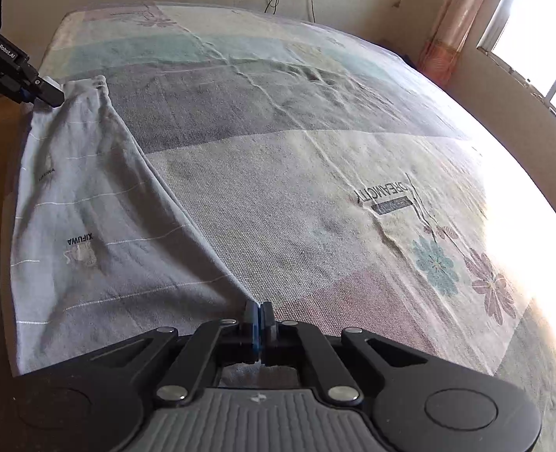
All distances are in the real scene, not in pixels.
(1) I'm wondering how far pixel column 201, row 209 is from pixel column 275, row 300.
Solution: about 8.8 cm
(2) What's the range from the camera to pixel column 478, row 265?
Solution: about 30.0 cm
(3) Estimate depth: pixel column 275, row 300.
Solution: about 18.8 cm
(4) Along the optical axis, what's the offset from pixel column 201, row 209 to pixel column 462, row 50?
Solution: about 150.7 cm
